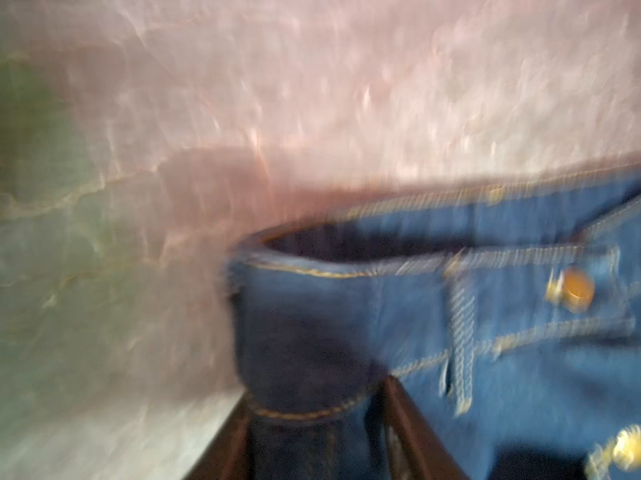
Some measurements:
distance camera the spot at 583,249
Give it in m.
About 0.137 m.
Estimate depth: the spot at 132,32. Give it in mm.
About 141 mm.
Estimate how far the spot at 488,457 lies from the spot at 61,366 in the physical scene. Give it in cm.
About 18.5 cm.
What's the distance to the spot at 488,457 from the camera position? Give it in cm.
About 11.5 cm.
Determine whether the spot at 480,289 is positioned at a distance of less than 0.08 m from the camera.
Nope.
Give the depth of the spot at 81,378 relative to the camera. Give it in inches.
About 4.6 in.
